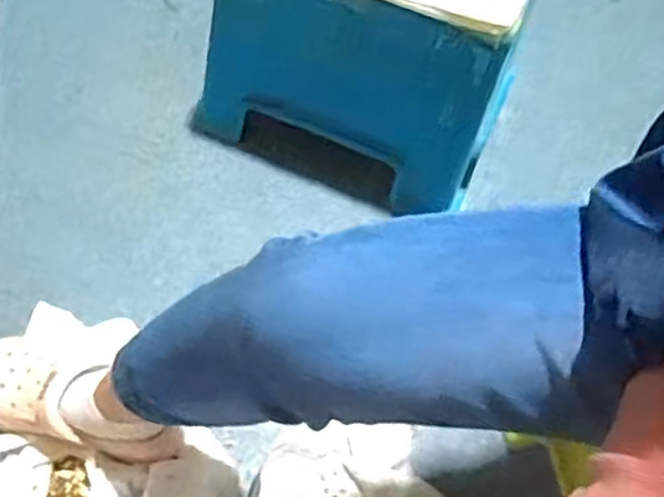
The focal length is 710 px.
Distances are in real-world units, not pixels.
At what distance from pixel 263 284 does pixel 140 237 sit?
548mm

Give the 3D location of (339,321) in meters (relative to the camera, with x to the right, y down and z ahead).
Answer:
(0.003, 0.036, 0.354)

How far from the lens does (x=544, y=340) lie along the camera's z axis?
372 mm

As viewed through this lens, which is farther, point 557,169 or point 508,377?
point 557,169

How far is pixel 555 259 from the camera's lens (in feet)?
1.250

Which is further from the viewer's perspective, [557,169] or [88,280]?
[557,169]

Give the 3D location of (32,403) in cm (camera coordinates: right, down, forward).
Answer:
(-30.4, 15.8, 67.9)

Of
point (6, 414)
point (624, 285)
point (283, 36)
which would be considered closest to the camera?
point (624, 285)

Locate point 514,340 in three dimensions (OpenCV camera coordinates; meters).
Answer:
(0.088, 0.046, 0.367)

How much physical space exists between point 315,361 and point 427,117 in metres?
0.523

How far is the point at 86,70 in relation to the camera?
3.198 ft

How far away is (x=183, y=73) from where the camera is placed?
993 mm

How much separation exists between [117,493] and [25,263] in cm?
31.3

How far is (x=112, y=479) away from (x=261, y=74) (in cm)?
48.8

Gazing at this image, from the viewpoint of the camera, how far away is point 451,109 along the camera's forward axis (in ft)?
2.674

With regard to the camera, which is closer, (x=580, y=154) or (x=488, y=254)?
(x=488, y=254)

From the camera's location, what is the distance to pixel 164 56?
1.002 metres

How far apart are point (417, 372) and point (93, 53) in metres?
0.810

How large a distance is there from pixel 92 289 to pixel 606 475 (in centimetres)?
66.1

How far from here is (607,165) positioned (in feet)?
3.323

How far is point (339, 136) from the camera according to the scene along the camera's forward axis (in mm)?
876

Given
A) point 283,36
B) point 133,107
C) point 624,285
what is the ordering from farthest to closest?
point 133,107 → point 283,36 → point 624,285

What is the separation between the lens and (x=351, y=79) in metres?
0.816
